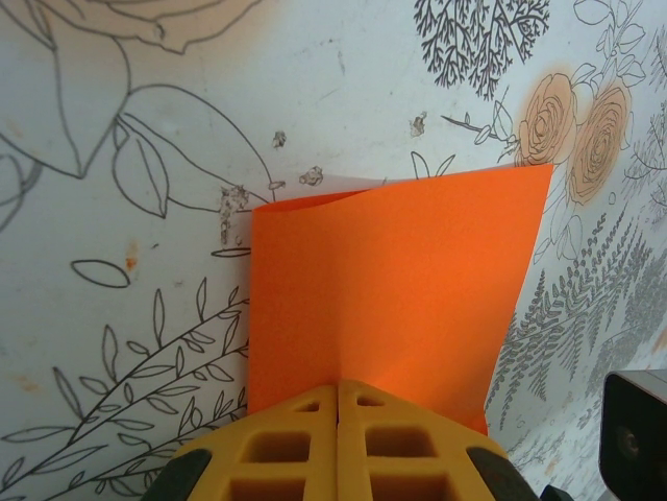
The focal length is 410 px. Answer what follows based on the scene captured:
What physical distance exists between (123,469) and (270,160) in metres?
0.055

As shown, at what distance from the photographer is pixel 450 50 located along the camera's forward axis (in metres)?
0.079

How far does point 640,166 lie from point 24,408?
0.704 feet

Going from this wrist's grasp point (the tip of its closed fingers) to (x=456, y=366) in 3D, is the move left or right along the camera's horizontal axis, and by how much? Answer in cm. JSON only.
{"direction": "right", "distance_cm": 3.8}

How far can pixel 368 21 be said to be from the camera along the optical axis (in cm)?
6.5

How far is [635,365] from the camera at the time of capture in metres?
0.331

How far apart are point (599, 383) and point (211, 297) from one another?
0.297 m

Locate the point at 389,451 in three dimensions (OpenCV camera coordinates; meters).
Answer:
(0.011, 0.036, 0.073)

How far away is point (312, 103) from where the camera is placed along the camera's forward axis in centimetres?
6.4

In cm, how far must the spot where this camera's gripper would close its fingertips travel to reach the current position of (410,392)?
2.9

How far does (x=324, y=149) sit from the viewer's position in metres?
0.069

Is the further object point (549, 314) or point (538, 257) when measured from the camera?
point (549, 314)

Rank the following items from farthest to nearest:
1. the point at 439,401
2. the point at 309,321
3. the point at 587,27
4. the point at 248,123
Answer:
the point at 439,401 → the point at 587,27 → the point at 309,321 → the point at 248,123

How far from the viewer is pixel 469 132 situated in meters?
0.091

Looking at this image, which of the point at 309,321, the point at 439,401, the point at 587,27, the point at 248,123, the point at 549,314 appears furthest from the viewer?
the point at 549,314

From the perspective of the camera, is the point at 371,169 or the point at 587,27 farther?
the point at 587,27

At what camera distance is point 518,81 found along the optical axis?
0.096 metres

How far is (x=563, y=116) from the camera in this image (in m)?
0.114

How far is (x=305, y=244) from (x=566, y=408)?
23.8cm

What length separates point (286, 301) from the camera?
2.90 inches

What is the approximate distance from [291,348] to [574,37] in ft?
0.343

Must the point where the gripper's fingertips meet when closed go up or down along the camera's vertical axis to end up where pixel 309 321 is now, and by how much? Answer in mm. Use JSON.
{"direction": "up", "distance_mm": 21}

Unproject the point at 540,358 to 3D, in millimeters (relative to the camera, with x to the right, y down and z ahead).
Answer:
(91, 46, 176)

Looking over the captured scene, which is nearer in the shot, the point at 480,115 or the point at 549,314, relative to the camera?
the point at 480,115

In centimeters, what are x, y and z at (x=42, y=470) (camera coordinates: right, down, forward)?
(-4.1, 3.1, 5.8)

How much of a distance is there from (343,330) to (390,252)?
1.9cm

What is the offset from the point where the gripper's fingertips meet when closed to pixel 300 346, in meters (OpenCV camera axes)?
(-0.007, -0.016, -0.014)
